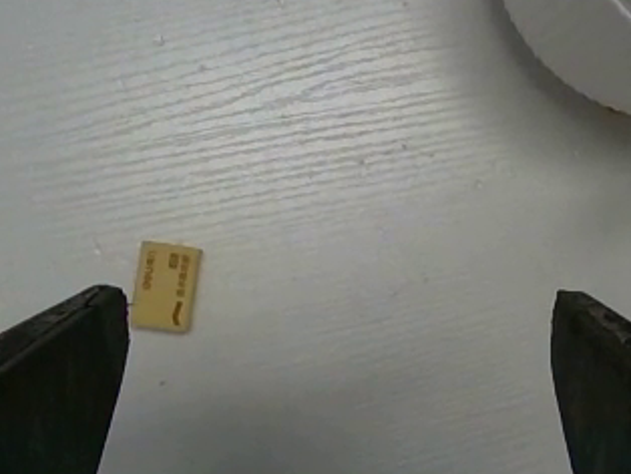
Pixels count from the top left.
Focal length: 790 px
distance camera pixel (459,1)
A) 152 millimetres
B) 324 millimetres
B
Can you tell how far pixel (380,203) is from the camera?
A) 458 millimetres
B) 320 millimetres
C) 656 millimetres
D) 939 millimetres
B
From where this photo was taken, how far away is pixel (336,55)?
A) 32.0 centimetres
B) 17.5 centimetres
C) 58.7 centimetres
A
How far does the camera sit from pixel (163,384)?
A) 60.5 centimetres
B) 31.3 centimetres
B
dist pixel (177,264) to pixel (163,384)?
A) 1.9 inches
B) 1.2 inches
A
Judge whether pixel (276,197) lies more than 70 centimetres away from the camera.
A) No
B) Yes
A
